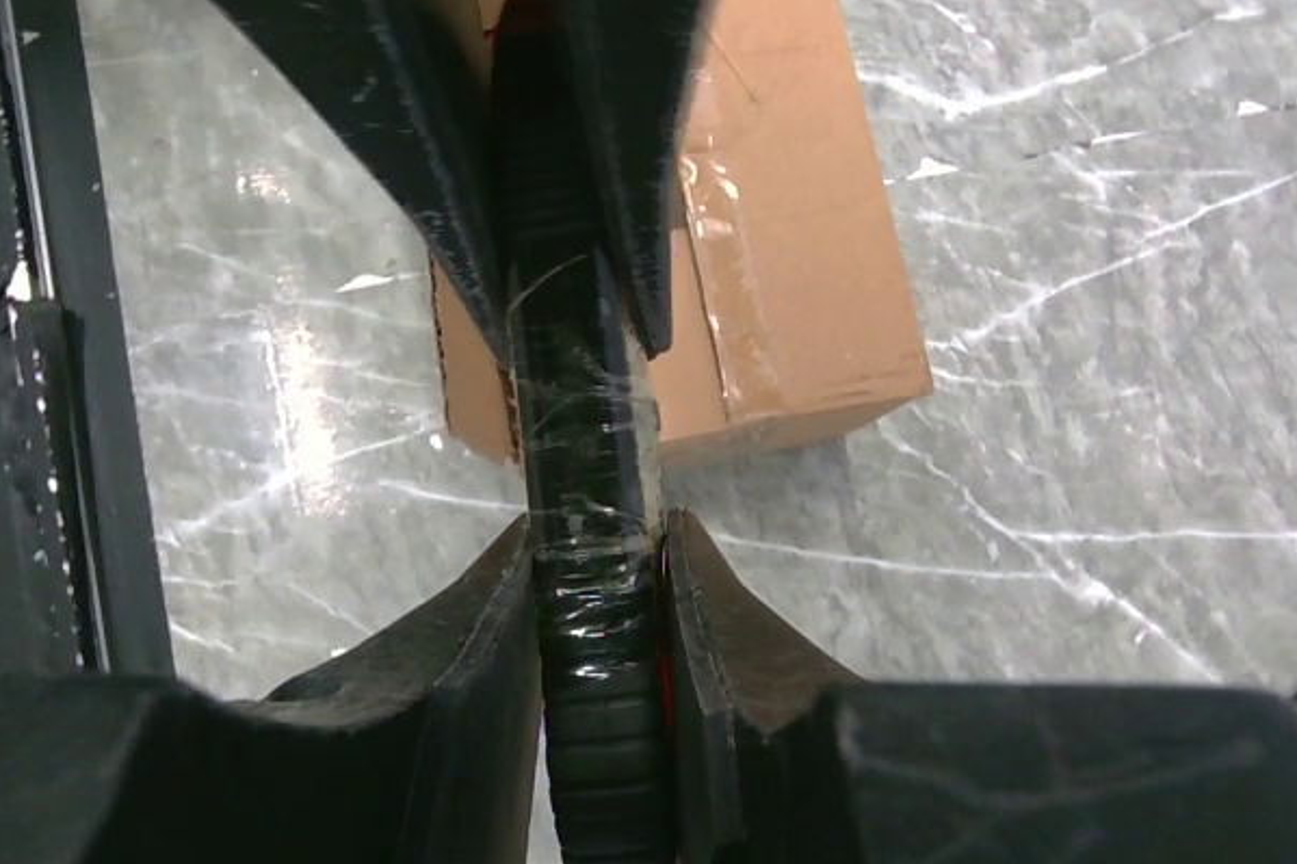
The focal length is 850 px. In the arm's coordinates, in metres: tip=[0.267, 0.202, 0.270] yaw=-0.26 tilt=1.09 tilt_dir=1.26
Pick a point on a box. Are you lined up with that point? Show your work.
Box: at (795, 258)
Going straight down, the gripper lands at: (607, 531)
Offset right in the picture ≈ 0.078 m
Offset up in the picture ≈ 0.117 m
Picture right, in the arm's axes = (cos(yaw), sin(yaw)) = (cos(-0.26), sin(-0.26)) = (0.966, -0.257)
Picture up, in the arm's axes = (-sin(yaw), cos(yaw)) = (0.257, 0.966)
Move = offset right * picture right + offset up * picture up = 0.078 * (0.966, -0.257) + 0.117 * (0.257, 0.966) = (0.105, 0.093) m
New position = tip + move = (0.267, 0.202) + (0.105, 0.093) = (0.372, 0.295) m
Length of the move = sqrt(0.105^2 + 0.093^2) = 0.140 m
Lined up (within 0.02 m)? 0.140 >= 0.02, so no
